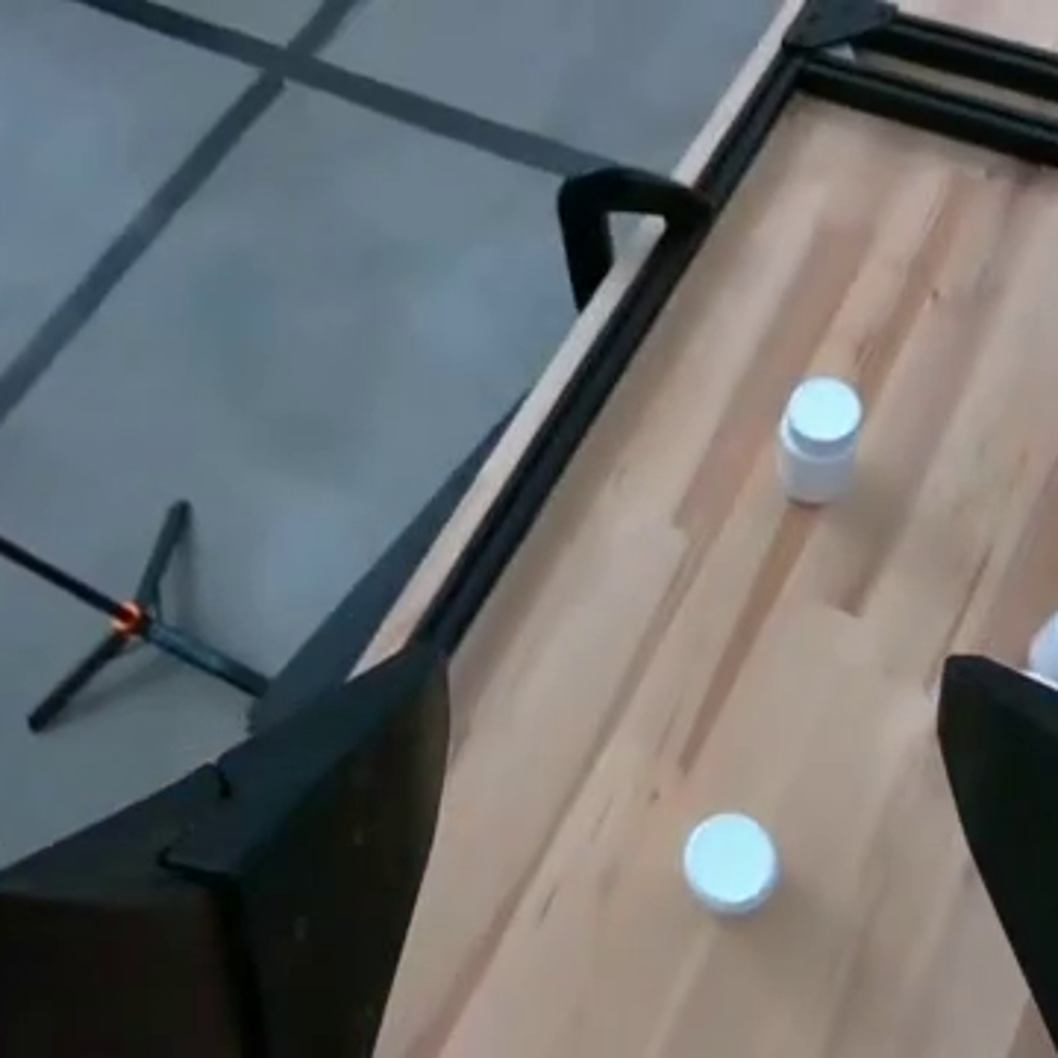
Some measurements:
Question: Which image half, right or left, should the arm drop a lid in so it is on the other side from the round cap at (730, 865)?
A: left B: right
Answer: A

Question: Suppose you tipped the photo onto its side so its top edge faced right. Which of the white bottle at (824, 415) or the round cap at (730, 865) would sit nearer the left edge?
A: the white bottle B: the round cap
Answer: B

